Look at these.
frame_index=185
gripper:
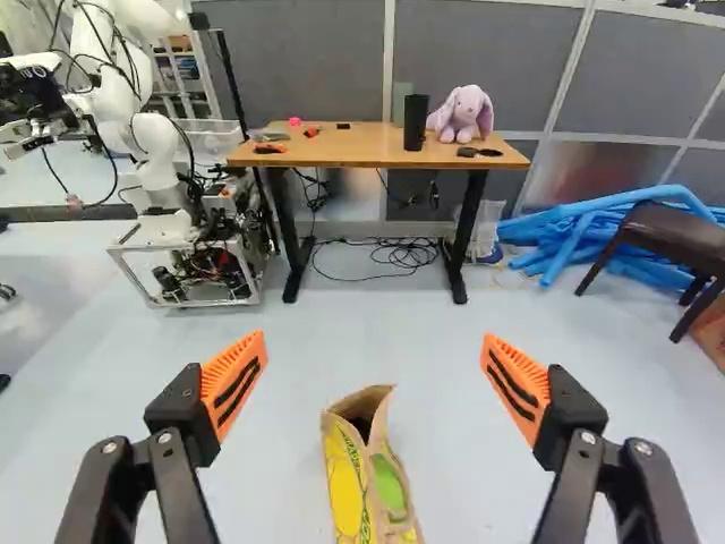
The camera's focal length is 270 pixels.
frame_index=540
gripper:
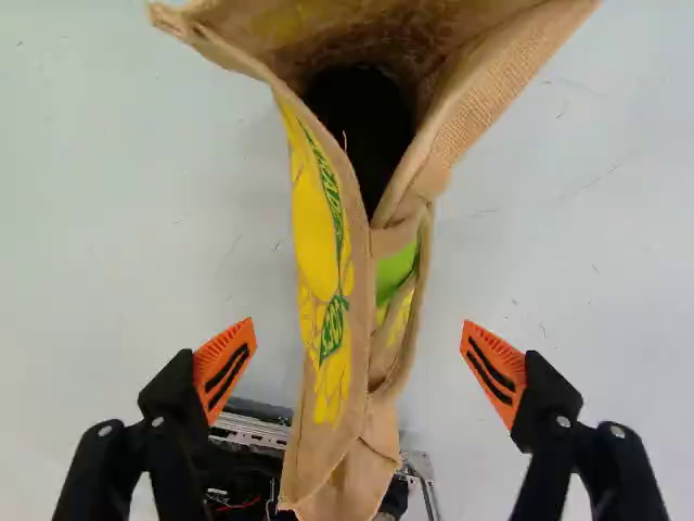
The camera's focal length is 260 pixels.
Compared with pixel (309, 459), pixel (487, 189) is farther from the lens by 18.5 cm.
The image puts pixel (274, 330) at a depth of 52.3 cm.
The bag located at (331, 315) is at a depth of 31.5 cm.
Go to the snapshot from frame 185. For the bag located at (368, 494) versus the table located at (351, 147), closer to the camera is the bag.
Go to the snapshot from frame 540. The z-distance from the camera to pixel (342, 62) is 32.8 cm.
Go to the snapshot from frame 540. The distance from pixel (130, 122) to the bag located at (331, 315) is 44.3 cm.
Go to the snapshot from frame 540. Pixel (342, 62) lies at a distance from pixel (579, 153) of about 39.9 cm.
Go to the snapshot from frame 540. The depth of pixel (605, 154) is 41.6 cm.
